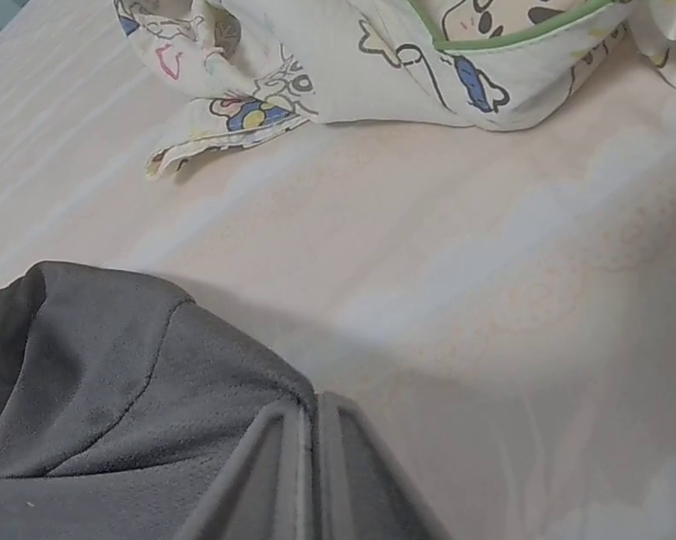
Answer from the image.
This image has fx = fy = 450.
Q: checking depth order, pixel (668, 267) or pixel (484, 115) nearer the camera?
A. pixel (484, 115)
B. pixel (668, 267)
A: B. pixel (668, 267)
Q: checking depth order, pixel (77, 90) or pixel (584, 530) nearer the camera?
A. pixel (584, 530)
B. pixel (77, 90)
A: A. pixel (584, 530)
Q: checking depth order, pixel (162, 26) or pixel (134, 389) nearer the camera?
A. pixel (134, 389)
B. pixel (162, 26)
A: A. pixel (134, 389)
Q: How far would I have to move to get from pixel (584, 530) to pixel (668, 267) in a straight line?
A. 27.2 cm
B. 13.4 cm
C. 6.6 cm
D. 55.5 cm
A: C. 6.6 cm
Q: Give the depth of pixel (397, 150) relative to the camera.
A. 15.0 cm
B. 6.8 cm
A: A. 15.0 cm
Q: Give an estimate of the distance between pixel (162, 26) and pixel (484, 115).
A. 3.3 cm
B. 16.1 cm
C. 5.6 cm
D. 9.5 cm
A: B. 16.1 cm
Q: How far off is pixel (134, 389) from pixel (397, 150)?
A. 7.7 cm
B. 4.8 cm
C. 12.4 cm
A: C. 12.4 cm
